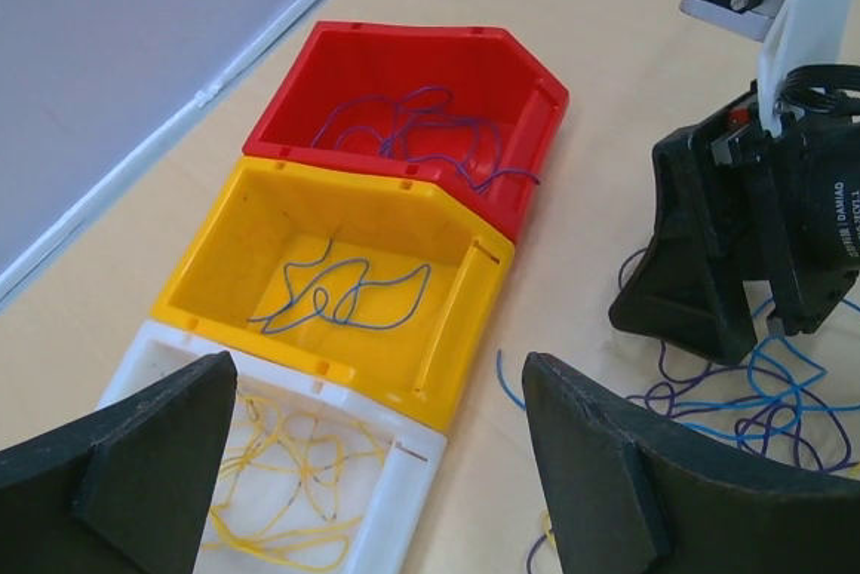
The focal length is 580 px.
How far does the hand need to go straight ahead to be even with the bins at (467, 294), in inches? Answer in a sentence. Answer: The bins at (467, 294) lies ahead of the gripper tips, along the gripper axis, by 5.0in.
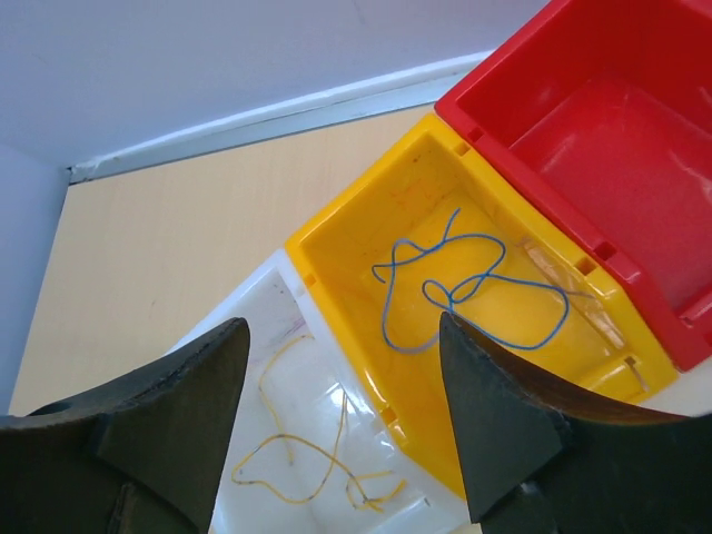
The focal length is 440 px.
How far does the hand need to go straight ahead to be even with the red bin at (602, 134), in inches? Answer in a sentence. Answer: The red bin at (602, 134) lies ahead of the gripper tips, along the gripper axis, by 6.3in.
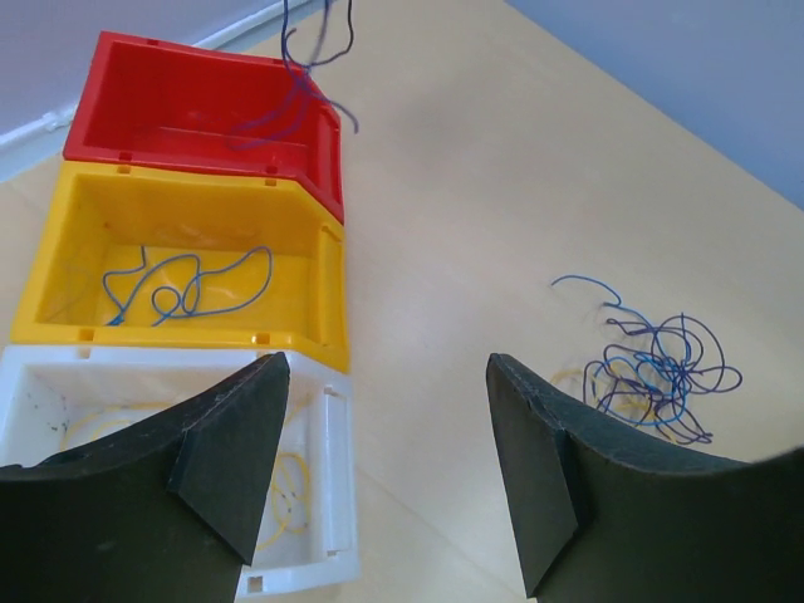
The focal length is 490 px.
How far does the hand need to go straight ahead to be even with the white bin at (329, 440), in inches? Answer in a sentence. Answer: The white bin at (329, 440) lies ahead of the gripper tips, along the gripper axis, by 1.6in.
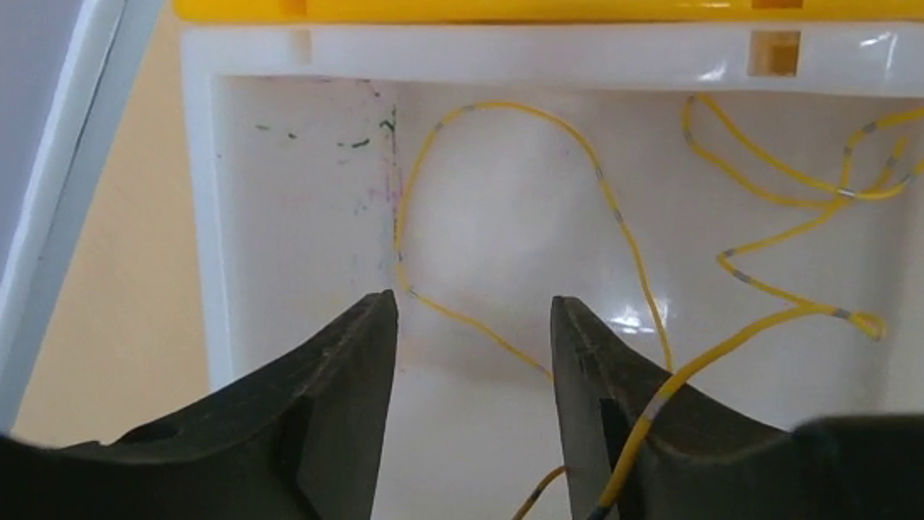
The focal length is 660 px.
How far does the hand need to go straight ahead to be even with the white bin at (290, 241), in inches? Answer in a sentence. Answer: The white bin at (290, 241) lies ahead of the gripper tips, along the gripper axis, by 1.0in.
